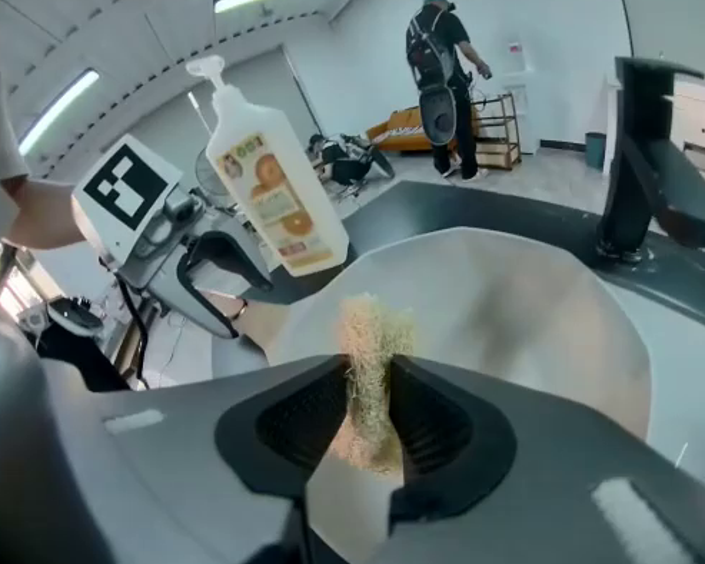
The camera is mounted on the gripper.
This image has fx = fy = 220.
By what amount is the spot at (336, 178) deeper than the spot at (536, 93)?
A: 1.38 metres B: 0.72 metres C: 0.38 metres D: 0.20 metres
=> A
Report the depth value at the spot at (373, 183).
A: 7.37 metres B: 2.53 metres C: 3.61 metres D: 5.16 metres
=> B
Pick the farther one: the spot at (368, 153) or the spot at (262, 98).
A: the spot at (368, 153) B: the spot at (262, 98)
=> B
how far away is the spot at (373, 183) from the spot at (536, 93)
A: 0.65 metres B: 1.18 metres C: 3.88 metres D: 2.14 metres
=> D
